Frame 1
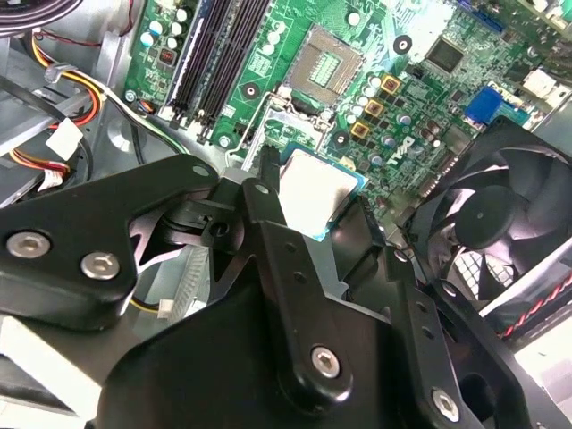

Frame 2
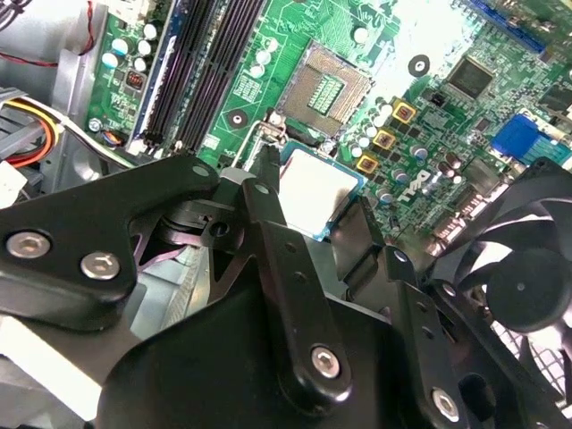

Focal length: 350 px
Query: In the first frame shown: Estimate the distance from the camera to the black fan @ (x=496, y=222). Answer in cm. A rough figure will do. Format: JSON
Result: {"result_cm": 18}
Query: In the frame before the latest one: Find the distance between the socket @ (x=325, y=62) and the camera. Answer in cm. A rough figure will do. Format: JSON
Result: {"result_cm": 24}
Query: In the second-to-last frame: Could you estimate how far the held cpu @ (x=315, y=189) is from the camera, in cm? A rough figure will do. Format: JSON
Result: {"result_cm": 15}
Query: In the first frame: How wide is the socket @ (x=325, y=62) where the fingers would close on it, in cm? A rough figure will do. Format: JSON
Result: {"result_cm": 4}
